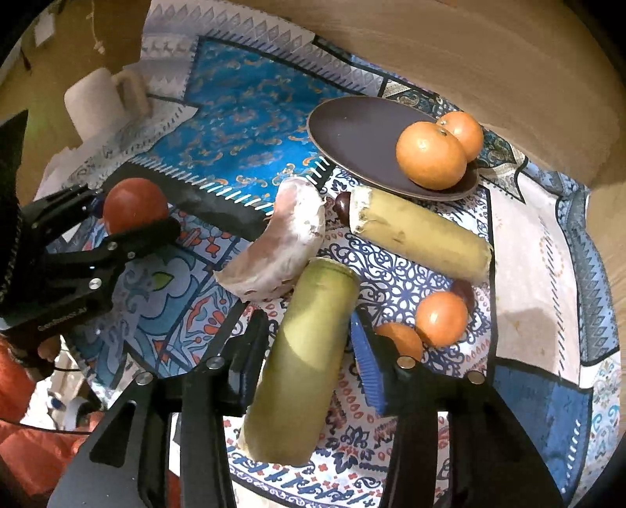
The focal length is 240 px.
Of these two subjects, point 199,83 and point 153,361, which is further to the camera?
point 199,83

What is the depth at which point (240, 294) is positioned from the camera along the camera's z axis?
0.140 meters

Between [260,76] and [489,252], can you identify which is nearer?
[489,252]

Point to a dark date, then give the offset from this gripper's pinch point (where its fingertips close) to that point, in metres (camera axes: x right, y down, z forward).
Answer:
(464, 291), offset (0.107, -0.014, 0.010)

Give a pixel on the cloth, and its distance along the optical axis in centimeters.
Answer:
(243, 113), 25.8 centimeters

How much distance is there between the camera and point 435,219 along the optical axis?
0.464 feet

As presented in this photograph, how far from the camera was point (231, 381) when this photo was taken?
0.232 ft

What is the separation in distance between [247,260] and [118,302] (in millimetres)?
108

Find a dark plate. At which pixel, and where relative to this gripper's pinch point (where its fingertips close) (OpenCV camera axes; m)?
(352, 133), offset (0.051, -0.177, 0.112)

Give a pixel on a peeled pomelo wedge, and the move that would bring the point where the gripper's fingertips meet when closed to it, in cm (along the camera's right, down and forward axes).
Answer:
[278, 242], offset (-1.8, -4.6, 2.1)

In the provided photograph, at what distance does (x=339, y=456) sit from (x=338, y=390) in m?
0.039

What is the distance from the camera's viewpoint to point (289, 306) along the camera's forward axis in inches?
4.88

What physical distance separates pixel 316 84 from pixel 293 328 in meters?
0.322

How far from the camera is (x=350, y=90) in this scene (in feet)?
0.940

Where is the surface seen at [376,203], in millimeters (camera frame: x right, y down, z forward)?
(44, -35, 145)

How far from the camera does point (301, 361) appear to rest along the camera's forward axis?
0.334 feet

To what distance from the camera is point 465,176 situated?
204 millimetres

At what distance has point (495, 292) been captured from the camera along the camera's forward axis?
0.153 meters

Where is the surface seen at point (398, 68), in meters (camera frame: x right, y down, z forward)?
(0.135, -0.280, 0.253)

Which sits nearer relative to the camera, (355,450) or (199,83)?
(355,450)

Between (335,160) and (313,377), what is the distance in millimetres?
166
